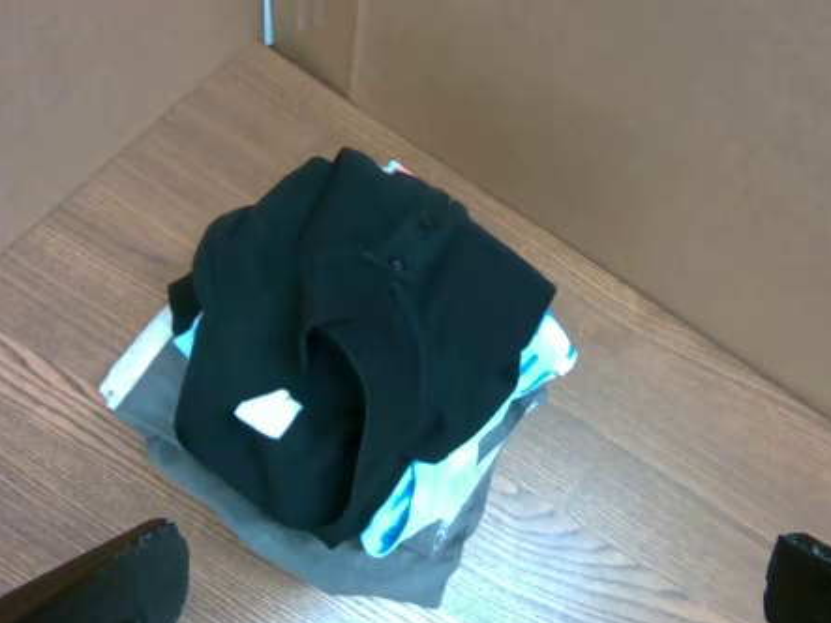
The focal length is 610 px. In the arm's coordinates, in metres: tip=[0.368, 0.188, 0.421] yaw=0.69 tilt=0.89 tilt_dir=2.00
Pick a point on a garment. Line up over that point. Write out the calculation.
Garment: pixel (372, 306)
Going straight down, the gripper lands at: (317, 580)
Error right in the image ≈ 0.006 m
Error up in the image ≈ 0.143 m
Image right, in the arm's axes = (cos(yaw), sin(yaw)) = (cos(0.69), sin(0.69)) = (0.771, 0.637)
Image up, in the arm's axes = (-sin(yaw), cos(yaw)) = (-0.637, 0.771)
Move = error right × image right + error up × image up = 0.006 × (0.771, 0.637) + 0.143 × (-0.637, 0.771) = (-0.086, 0.114) m
Target = tip + move = (0.368, 0.188) + (-0.086, 0.114) = (0.282, 0.302) m
Length of the move = √((-0.086)² + 0.114²) = 0.143 m
Lined up before moving (within 0.02 m)? 0.143 ≥ 0.02, so no
